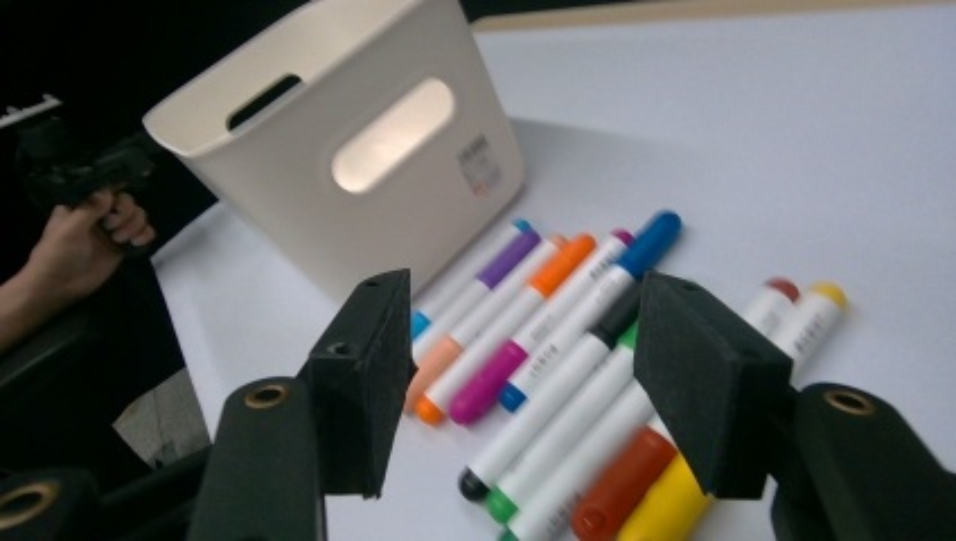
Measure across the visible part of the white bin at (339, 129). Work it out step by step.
True size ≈ 15.9 cm
Edges: (250, 222), (482, 61)
Apparent size = sqrt((482 - 250)^2 + (222 - 61)^2) = 282 px
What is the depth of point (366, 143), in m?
0.51
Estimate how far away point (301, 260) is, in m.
0.28
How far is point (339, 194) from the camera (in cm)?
26.2
